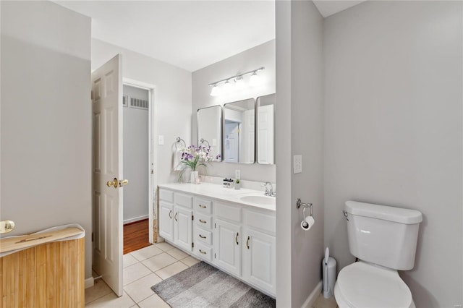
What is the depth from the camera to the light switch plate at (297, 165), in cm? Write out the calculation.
Opposite edges: (297, 154), (297, 173)
True size across the view ~ 12.7 cm
Apparent size = 173 - 154 = 19 px
Focal length ~ 210 px
Depth = focal length * true size / apparent size = 210 * 12.7 / 19 = 140.4 cm
